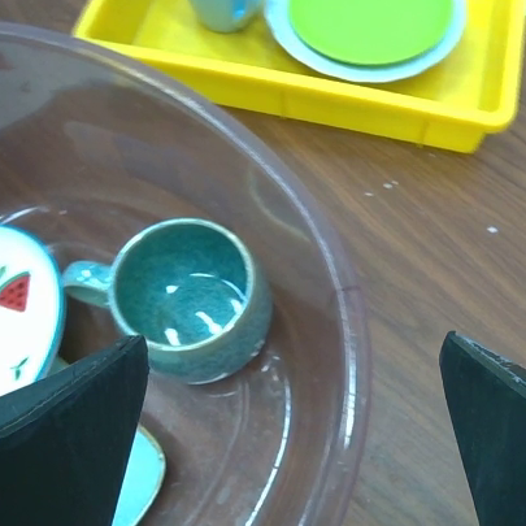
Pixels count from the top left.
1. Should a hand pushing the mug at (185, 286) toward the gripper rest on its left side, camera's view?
Yes
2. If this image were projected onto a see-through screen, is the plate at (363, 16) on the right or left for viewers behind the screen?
Left
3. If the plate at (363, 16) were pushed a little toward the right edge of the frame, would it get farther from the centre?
Yes
